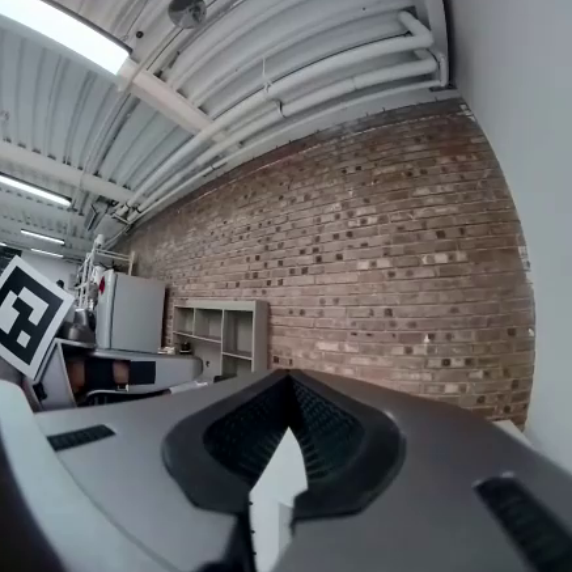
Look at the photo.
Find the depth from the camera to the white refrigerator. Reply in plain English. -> Depth: 139.8 cm.
